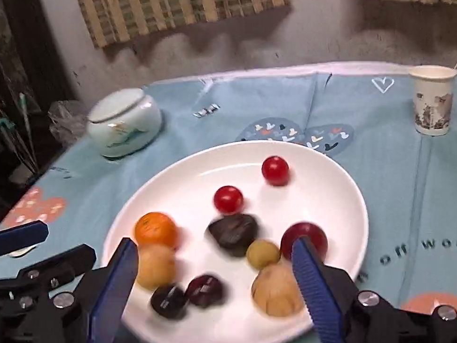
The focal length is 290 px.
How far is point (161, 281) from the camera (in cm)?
23.2
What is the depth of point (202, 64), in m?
1.15
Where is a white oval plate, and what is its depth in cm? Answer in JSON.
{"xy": [320, 193], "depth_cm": 27.7}
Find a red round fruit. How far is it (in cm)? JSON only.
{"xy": [226, 199], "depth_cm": 29.1}
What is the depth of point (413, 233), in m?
0.22
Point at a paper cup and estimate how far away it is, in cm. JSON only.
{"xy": [433, 81], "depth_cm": 26.8}
